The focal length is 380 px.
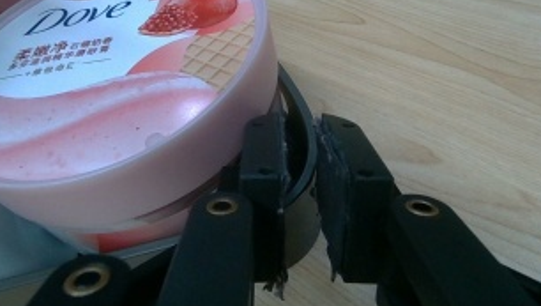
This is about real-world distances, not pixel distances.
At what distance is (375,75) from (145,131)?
0.421 ft

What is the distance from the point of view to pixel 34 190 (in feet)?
0.255

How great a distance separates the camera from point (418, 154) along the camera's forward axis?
0.501ft

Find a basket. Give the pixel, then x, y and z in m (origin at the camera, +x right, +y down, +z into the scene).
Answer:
(303,184), at (0.008, 0.008, 0.093)

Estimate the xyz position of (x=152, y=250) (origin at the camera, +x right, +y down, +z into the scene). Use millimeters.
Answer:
(-25, 21, 83)

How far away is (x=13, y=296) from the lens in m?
0.088

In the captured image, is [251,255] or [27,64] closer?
[251,255]

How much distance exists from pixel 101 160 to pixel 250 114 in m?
0.033

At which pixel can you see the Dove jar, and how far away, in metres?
(108, 87), 0.091 metres

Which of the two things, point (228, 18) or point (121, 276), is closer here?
point (121, 276)

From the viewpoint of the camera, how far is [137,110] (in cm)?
8.6

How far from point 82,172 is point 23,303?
0.131 feet

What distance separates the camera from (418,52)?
185 mm

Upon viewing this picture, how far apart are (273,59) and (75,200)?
0.053m

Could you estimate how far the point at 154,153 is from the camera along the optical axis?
0.079m

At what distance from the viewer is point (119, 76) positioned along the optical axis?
0.305 ft

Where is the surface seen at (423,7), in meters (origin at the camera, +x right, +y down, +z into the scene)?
(0.082, -0.078, 0.203)

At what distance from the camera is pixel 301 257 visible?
0.131 m

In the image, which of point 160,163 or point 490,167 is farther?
point 490,167
